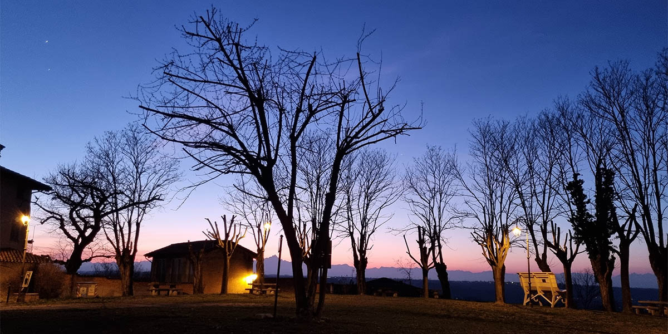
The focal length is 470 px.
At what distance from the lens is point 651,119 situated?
18.5 metres

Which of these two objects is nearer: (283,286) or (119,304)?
(119,304)

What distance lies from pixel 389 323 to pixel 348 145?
4.99 meters

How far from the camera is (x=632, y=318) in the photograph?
1694cm

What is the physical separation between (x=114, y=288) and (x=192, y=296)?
1749 cm

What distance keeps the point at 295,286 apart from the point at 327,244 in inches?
61.9

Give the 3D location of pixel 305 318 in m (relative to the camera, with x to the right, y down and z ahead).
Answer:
(-0.68, 3.69, 11.42)

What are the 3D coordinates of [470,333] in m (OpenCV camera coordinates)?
(3.33, 4.08, 11.49)

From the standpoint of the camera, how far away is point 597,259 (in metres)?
23.2

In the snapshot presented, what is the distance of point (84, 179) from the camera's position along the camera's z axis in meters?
34.1

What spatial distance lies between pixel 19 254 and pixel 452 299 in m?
27.6

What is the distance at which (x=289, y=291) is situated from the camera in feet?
119

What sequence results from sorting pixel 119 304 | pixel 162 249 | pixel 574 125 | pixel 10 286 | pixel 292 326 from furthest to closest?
1. pixel 162 249
2. pixel 10 286
3. pixel 574 125
4. pixel 119 304
5. pixel 292 326

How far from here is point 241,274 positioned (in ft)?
144

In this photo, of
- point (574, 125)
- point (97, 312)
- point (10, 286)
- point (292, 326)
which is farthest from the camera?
point (10, 286)

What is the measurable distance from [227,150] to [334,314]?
21.0 feet

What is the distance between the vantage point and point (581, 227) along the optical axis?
2422cm

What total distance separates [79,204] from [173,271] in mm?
11567

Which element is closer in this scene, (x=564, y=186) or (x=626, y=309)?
(x=626, y=309)

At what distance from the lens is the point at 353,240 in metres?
33.6

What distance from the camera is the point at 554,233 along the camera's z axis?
26.1 meters

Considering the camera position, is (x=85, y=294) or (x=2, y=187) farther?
(x=2, y=187)

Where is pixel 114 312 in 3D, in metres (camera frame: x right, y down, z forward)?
(-6.23, 4.13, 13.31)
